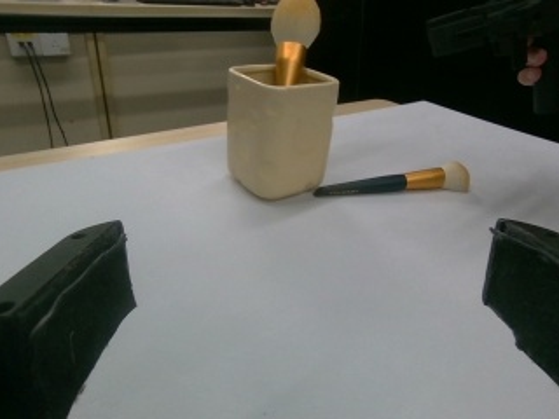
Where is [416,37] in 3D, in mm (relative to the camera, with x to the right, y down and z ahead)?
(455, -573, 1267)

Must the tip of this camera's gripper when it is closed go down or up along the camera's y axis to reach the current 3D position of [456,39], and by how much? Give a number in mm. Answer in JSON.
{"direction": "up", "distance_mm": 146}

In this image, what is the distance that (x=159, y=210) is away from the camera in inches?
13.13

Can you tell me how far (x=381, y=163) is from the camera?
0.459 m

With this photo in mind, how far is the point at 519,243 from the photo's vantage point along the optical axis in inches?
3.19

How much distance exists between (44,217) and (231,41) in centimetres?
149.8

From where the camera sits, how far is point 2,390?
59 millimetres

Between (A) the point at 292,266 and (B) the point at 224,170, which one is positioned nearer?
(A) the point at 292,266

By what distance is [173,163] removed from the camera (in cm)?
41.5

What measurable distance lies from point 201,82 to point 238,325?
1.550 metres

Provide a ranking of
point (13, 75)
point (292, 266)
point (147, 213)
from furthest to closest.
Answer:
point (13, 75), point (147, 213), point (292, 266)

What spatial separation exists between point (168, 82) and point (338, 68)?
689mm

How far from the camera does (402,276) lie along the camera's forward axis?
284 mm

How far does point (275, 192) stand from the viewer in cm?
35.2

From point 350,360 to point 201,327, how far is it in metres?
0.089

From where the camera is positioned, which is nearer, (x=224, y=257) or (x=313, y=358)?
(x=313, y=358)

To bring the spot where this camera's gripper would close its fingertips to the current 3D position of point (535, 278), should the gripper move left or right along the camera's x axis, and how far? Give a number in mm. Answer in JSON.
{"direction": "right", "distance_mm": 45}

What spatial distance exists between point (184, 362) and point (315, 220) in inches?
6.86

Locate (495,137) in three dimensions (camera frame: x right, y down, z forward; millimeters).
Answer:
(325, -109, 577)

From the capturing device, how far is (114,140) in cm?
50.8

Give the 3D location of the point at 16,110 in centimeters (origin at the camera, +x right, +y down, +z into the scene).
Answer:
(-87.4, -32.8, 122.6)

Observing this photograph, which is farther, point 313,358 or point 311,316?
point 311,316

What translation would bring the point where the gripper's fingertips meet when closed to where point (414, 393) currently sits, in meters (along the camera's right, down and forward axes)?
(0.065, 0.090, 0.088)

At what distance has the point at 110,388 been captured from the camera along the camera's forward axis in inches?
7.44

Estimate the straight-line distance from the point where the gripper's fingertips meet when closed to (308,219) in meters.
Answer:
0.227

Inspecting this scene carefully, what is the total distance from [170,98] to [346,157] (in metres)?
1.286

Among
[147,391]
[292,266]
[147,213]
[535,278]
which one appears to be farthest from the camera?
[147,213]
